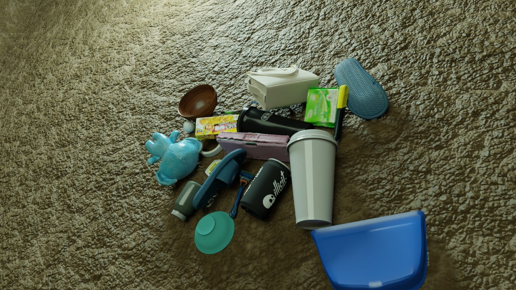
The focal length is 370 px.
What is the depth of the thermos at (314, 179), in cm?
89.6
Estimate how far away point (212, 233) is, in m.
0.96
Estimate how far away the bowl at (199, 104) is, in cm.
127.2
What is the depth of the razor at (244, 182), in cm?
102.2
